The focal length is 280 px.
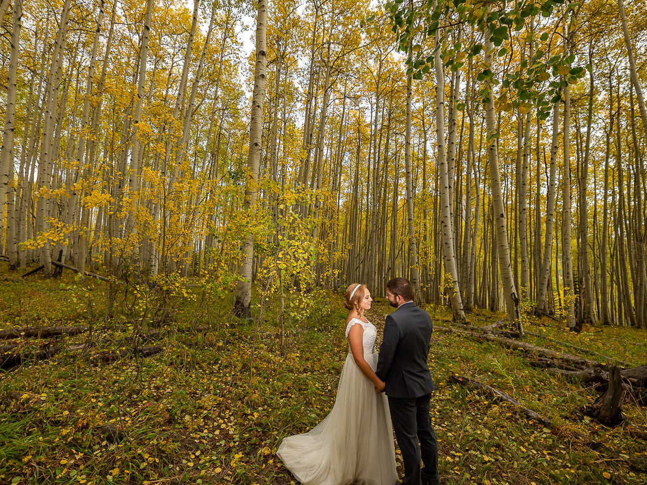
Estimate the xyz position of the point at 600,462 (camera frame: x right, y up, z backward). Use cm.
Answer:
(251, -201, -280)

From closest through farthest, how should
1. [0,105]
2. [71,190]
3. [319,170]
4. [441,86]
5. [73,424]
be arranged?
[73,424] < [71,190] < [441,86] < [319,170] < [0,105]

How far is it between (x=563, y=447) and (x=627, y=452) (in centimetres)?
50

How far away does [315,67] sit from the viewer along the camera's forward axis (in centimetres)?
1187

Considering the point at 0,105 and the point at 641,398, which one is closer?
the point at 641,398

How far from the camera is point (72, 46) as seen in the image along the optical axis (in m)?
11.0

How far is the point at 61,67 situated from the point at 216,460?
13189 mm

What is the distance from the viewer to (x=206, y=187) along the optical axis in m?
5.74

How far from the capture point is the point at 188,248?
592cm

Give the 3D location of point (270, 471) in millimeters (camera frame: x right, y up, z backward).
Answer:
(-479, -2012, -2458)

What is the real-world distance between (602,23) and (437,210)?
8.11 metres

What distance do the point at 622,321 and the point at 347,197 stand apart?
16.0 m

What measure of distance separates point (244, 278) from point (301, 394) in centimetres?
274

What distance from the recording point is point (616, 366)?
3441 millimetres

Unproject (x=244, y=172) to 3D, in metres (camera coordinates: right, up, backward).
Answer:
(-1.59, 1.40, -5.49)

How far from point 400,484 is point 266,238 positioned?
11.9 ft

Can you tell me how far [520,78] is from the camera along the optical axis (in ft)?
7.97

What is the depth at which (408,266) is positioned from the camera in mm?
17989

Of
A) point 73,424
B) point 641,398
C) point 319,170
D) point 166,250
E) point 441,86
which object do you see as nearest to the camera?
point 73,424

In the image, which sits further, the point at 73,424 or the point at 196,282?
the point at 196,282

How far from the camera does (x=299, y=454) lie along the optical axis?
2.61 metres

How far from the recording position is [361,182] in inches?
746

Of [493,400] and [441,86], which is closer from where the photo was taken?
[493,400]
